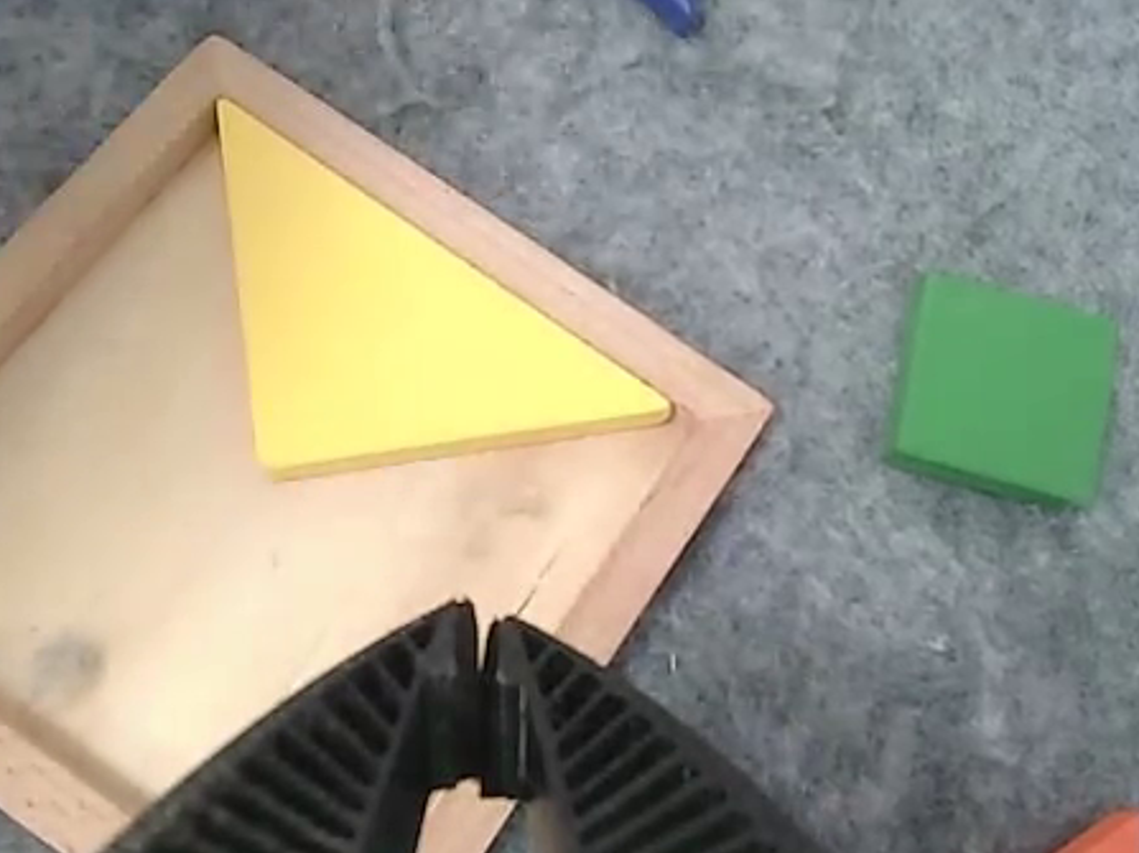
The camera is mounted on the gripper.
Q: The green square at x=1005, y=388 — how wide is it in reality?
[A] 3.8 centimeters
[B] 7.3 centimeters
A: [A] 3.8 centimeters
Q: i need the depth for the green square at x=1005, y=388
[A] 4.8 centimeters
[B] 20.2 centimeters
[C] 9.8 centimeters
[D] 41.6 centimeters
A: [B] 20.2 centimeters
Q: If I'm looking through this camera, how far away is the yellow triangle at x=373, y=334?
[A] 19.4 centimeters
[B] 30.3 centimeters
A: [A] 19.4 centimeters
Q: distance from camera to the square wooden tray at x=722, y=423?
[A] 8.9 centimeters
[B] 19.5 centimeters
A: [B] 19.5 centimeters
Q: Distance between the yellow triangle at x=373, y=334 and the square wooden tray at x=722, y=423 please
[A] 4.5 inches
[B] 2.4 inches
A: [B] 2.4 inches
